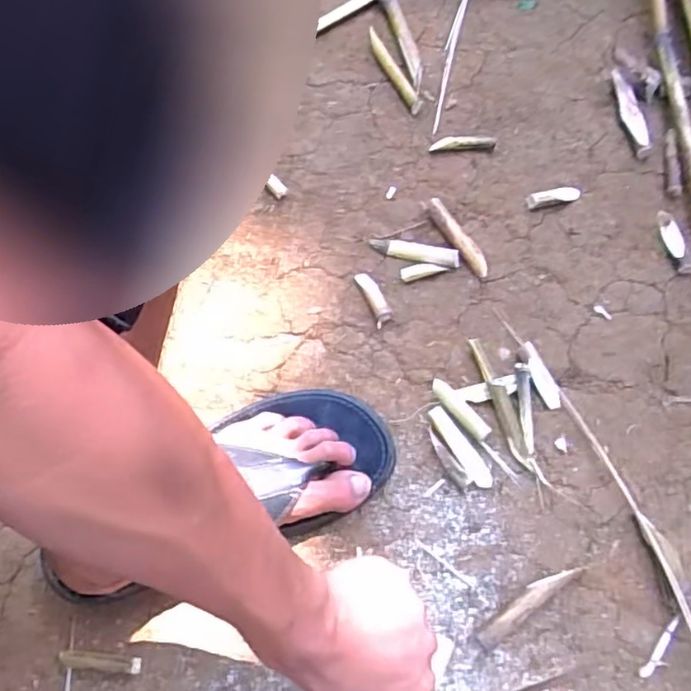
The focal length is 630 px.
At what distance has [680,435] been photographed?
0.532 meters

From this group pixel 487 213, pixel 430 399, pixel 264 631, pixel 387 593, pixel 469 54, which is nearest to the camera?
pixel 264 631

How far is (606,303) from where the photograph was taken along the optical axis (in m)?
0.576

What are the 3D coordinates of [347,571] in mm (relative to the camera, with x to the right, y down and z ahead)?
(1, 140, 392)

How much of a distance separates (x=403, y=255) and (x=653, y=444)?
10.71 inches

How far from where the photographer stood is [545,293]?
58.1 centimetres

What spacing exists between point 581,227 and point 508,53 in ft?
0.743

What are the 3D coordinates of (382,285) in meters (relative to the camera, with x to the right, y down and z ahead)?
(0.034, -0.055, 0.585)

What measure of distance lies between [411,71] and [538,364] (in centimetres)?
34.2

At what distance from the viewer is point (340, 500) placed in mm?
486

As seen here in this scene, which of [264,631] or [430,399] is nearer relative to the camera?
[264,631]

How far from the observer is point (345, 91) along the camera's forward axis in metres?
0.676

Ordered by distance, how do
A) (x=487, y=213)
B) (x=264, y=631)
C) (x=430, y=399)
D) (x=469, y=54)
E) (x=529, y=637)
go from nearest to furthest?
(x=264, y=631) → (x=529, y=637) → (x=430, y=399) → (x=487, y=213) → (x=469, y=54)

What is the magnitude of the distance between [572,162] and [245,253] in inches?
13.42

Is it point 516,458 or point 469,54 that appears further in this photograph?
point 469,54

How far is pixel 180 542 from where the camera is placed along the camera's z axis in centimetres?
26.8

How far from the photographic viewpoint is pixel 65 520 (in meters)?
0.243

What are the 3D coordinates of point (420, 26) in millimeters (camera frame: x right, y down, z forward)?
(84, -355, 703)

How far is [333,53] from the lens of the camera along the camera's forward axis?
2.290 ft

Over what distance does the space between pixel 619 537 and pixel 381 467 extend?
197 millimetres

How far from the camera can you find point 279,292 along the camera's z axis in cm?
59.3

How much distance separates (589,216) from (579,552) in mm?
312

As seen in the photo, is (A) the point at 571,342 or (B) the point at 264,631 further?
(A) the point at 571,342
